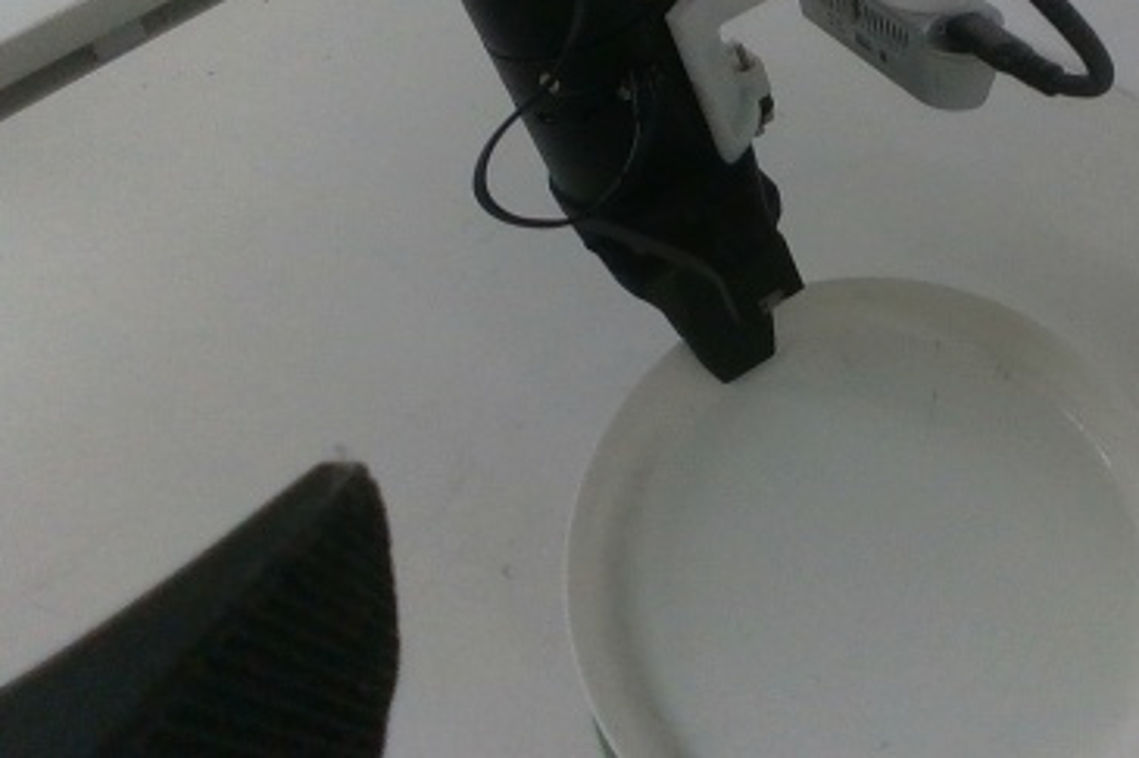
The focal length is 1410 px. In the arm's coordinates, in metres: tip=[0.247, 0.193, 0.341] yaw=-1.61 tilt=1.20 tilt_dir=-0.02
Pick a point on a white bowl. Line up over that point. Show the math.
White bowl: pixel (887, 544)
Going straight down, the gripper lands: below the picture
Offset right in the picture ≈ 0.029 m
Offset up in the picture ≈ 0.226 m
Picture right, in the arm's axes = (cos(yaw), sin(yaw)) = (cos(-1.61), sin(-1.61)) = (-0.039, -0.999)
Picture up, in the arm's axes = (-sin(yaw), cos(yaw)) = (0.999, -0.039)
Move = offset right × picture right + offset up × picture up = 0.029 × (-0.039, -0.999) + 0.226 × (0.999, -0.039) = (0.225, -0.038) m
Goal = tip + move = (0.247, 0.193) + (0.225, -0.038) = (0.472, 0.155) m
Length of the move = √(0.225² + (-0.038)²) = 0.228 m
Lined up already (within 0.02 m)? 0.228 ≥ 0.02, so no
